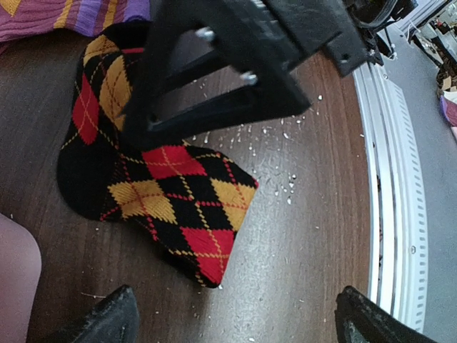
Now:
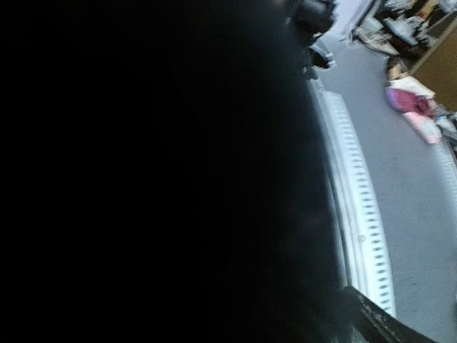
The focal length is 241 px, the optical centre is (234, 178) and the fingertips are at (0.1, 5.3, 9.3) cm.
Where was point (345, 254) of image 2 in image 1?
[395, 265]
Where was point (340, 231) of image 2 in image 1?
[394, 238]
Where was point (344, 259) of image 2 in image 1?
[393, 270]
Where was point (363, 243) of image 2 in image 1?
[413, 255]
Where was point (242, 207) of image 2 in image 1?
out of view
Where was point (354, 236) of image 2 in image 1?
[406, 246]
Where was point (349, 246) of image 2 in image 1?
[400, 257]
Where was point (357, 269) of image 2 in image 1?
[402, 283]
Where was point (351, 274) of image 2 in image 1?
[396, 289]
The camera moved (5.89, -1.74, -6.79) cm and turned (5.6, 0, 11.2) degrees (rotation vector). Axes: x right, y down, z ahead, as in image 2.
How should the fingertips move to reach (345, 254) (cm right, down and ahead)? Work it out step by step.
Match in image 1: (395, 265)
Lens distortion: too large to triangulate
Depth ≈ 28.1 cm
Right of the camera ≈ 14.5 cm
Down from the camera ≈ 9.8 cm
From the fingertips = (right, down, depth) - fingertips = (14.5, 9.8, 28.1) - (0.1, 5.3, 9.3) = (14.4, 4.5, 18.8) cm
Is that point where the fingertips would close? no
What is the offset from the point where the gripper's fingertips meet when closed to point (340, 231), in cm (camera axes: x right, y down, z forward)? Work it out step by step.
Match in image 1: (394, 238)
Lens distortion: too large to triangulate
Depth ≈ 29.4 cm
Right of the camera ≈ 14.1 cm
Down from the camera ≈ 6.9 cm
From the fingertips = (right, down, depth) - fingertips = (14.1, 6.9, 29.4) - (0.1, 5.3, 9.3) = (14.0, 1.6, 20.1) cm
Is that point where the fingertips would close? no
